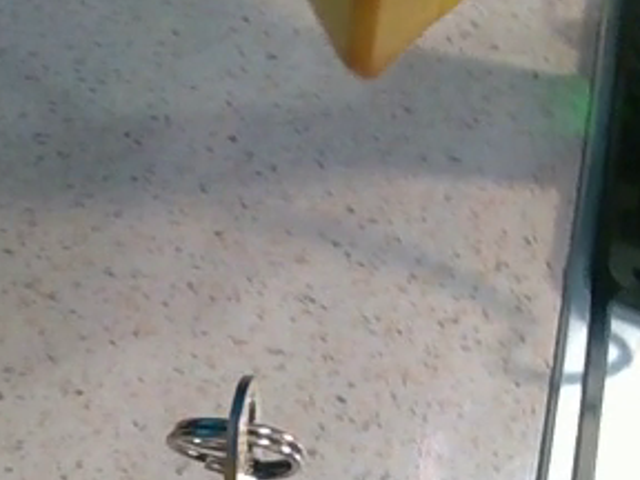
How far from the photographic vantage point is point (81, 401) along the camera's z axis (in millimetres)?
292

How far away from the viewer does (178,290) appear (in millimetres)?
323

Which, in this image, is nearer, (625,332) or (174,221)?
(174,221)

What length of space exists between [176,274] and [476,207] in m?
0.137

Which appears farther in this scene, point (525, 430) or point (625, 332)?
point (625, 332)

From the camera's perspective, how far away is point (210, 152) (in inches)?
14.06

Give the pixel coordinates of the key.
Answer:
(243,454)

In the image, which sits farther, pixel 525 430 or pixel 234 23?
pixel 234 23

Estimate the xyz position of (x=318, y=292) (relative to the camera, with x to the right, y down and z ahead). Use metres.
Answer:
(-0.001, 0.021, 0.340)

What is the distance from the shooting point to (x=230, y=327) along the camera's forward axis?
322mm

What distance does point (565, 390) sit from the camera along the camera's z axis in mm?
353

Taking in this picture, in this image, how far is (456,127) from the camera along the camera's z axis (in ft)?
1.321

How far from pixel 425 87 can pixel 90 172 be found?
0.163m

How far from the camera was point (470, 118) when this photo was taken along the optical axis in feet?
1.338

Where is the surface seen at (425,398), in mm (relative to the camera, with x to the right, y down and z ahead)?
(39, 60, 332)

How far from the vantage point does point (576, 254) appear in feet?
1.273

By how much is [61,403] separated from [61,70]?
0.145 meters

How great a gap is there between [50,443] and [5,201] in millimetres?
96
